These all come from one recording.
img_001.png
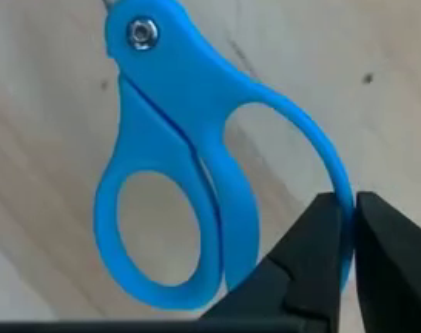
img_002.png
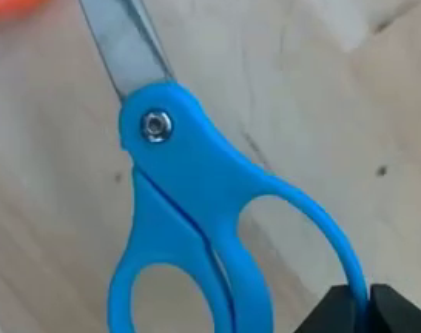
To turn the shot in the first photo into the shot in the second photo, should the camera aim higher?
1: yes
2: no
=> 1
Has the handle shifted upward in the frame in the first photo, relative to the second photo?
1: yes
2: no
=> 1
